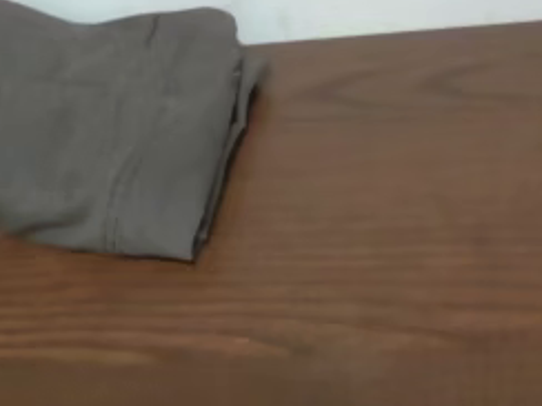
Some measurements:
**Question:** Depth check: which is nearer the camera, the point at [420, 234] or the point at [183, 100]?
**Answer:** point at [420, 234]

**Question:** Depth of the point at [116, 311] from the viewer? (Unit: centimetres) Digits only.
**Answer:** 36.8

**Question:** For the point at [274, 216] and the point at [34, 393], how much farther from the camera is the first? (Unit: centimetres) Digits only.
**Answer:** 7.7

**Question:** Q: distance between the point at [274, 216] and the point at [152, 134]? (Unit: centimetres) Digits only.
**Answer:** 9.1

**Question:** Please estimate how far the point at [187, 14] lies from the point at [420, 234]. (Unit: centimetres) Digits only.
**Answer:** 27.0

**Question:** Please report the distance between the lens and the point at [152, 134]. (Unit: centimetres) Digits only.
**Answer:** 43.6

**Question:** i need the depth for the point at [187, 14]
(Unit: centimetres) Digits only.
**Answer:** 54.5

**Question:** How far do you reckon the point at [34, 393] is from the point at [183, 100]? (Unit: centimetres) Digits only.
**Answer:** 20.0

